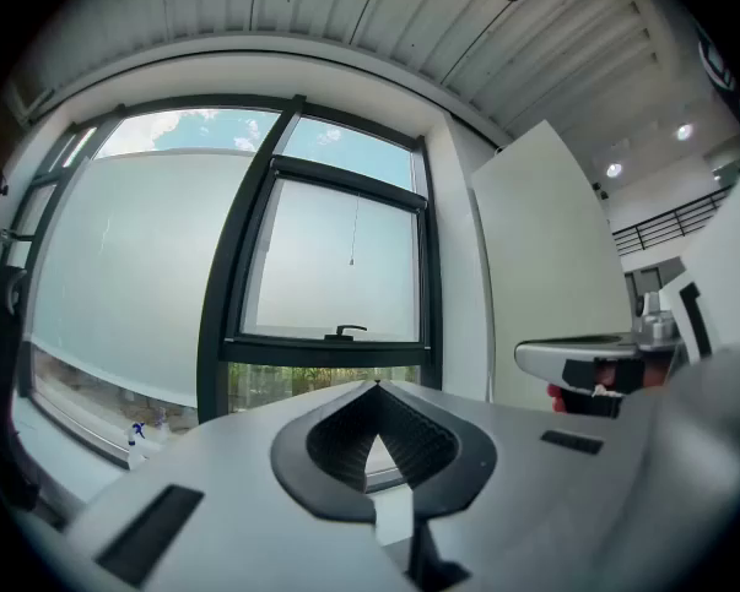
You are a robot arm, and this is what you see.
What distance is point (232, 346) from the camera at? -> 55.5 centimetres
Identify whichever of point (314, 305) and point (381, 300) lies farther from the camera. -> Point (381, 300)
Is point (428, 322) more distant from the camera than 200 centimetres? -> No
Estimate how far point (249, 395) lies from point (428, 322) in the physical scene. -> 83.3 centimetres
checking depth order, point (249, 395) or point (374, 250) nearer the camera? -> Point (249, 395)
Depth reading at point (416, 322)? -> 88.8 centimetres
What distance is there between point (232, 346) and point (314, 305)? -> 34.7 centimetres
